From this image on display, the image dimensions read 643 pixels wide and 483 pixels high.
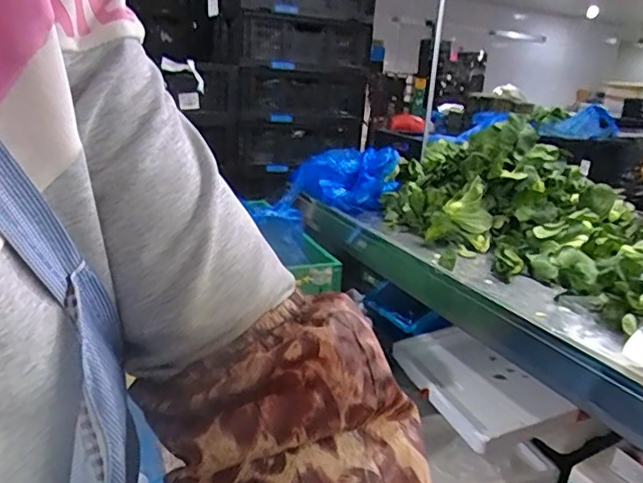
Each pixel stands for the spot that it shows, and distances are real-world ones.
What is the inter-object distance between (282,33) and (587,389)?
1.662 metres

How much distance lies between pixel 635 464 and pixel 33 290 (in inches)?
59.14

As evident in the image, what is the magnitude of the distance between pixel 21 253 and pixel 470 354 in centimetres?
152.8

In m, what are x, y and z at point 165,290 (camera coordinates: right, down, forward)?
(-0.065, 0.020, 0.230)

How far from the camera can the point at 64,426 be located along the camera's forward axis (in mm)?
198

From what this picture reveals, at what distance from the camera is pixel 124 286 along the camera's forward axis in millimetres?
227

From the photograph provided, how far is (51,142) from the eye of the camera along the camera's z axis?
188 millimetres

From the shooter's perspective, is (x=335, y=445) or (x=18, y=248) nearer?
(x=18, y=248)

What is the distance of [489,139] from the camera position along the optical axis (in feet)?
4.841

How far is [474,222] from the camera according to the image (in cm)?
131.5

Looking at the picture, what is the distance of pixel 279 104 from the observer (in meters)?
2.232

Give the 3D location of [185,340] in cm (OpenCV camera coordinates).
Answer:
(-5.8, 4.2, 23.3)

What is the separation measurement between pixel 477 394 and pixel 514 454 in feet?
0.742

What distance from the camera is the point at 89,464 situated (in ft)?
0.637

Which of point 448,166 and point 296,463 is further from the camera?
point 448,166

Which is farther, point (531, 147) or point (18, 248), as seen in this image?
point (531, 147)

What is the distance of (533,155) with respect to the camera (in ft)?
4.733

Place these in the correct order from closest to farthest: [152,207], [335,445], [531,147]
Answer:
1. [152,207]
2. [335,445]
3. [531,147]

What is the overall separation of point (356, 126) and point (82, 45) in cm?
220.1

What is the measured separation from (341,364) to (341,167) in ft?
4.568

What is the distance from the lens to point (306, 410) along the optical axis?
0.220 meters

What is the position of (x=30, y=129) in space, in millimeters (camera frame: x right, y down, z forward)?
(-98, -38, 184)

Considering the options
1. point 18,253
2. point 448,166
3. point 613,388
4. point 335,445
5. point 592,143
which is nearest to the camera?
point 18,253
